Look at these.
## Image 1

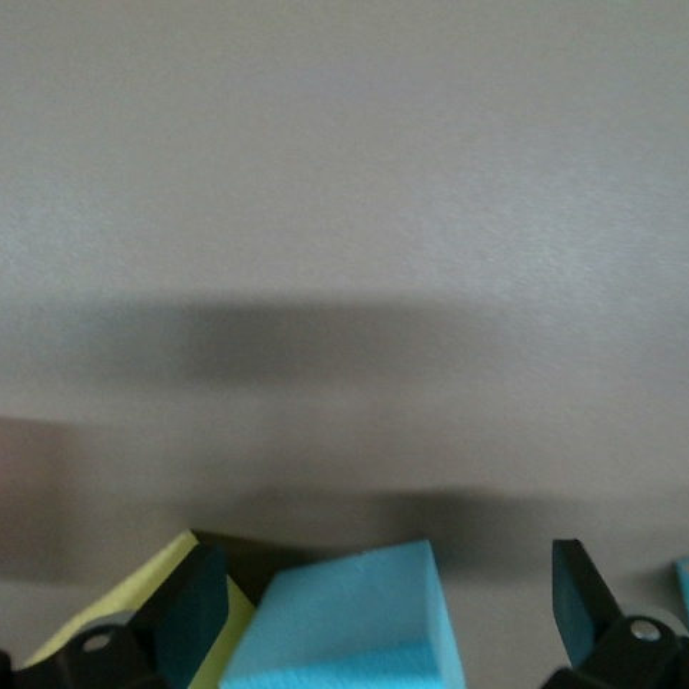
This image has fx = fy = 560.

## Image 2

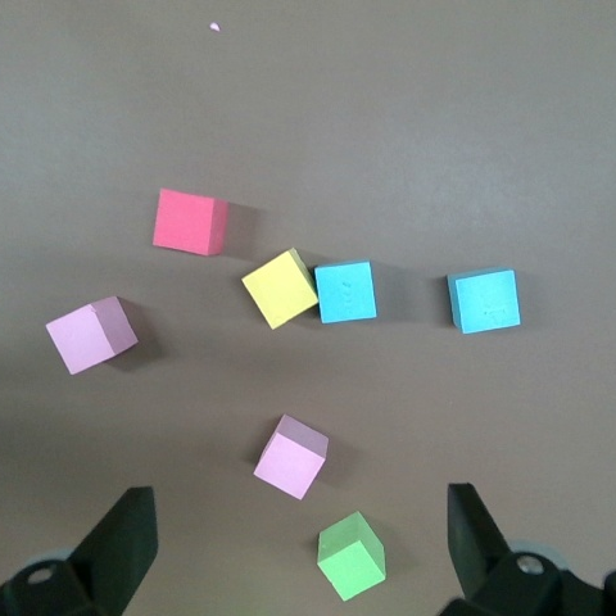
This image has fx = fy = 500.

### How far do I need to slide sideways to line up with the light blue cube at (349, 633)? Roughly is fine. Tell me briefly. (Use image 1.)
1 centimetre left or so.

